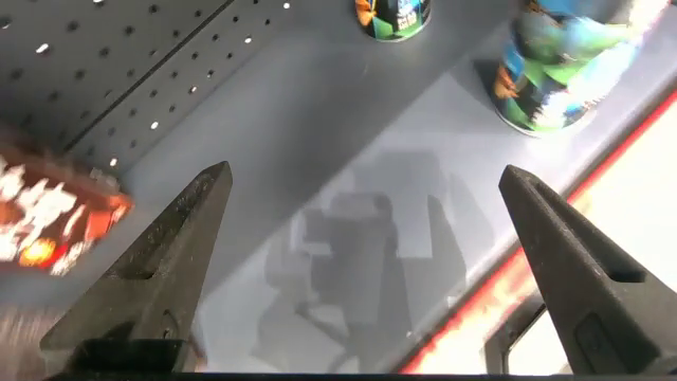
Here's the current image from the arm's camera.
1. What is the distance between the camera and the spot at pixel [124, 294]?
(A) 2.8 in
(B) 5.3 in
A
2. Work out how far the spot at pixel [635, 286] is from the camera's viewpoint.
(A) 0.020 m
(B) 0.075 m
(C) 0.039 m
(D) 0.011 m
B
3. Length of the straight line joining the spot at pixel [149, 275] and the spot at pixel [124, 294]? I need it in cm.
0.7 cm
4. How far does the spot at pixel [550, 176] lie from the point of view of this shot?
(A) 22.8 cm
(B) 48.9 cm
A
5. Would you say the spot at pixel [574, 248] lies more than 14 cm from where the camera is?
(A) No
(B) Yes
A
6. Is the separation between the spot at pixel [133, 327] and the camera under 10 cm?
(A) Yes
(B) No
A
